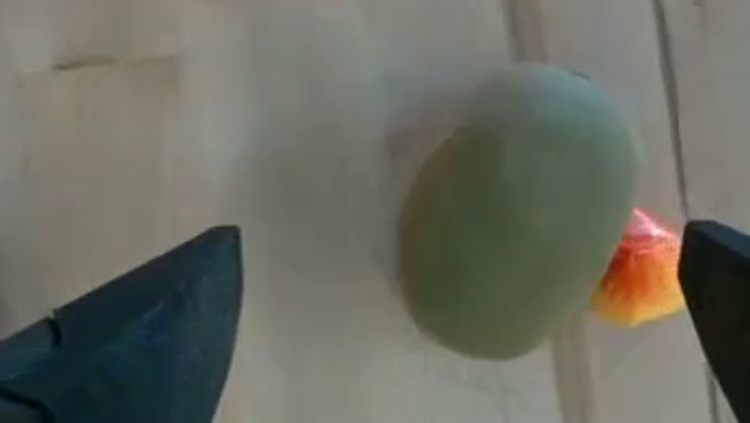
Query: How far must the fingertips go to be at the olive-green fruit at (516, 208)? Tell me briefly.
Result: About 4.1 cm.
